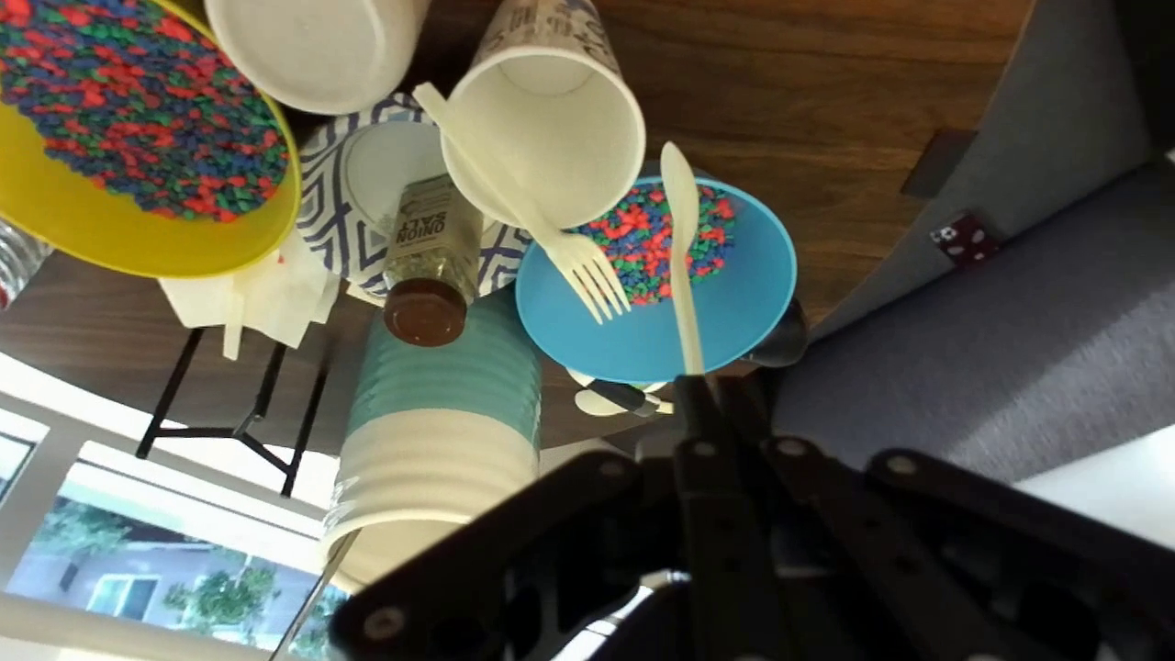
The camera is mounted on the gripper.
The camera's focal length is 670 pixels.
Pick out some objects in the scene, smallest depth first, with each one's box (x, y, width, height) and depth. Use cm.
white paper cup: [205, 0, 226, 115], 27.5 cm
white paper cup: [442, 0, 204, 229], 31.0 cm
white plastic fork: [413, 83, 219, 241], 34.7 cm
yellow bowl: [0, 0, 301, 278], 38.1 cm
spice bottle: [384, 174, 98, 173], 38.3 cm
teal and white canister: [321, 290, 220, 302], 40.2 cm
patterned paper plate: [297, 93, 234, 205], 42.4 cm
blue bowl: [516, 175, 281, 208], 47.6 cm
white napkin: [159, 232, 180, 128], 48.5 cm

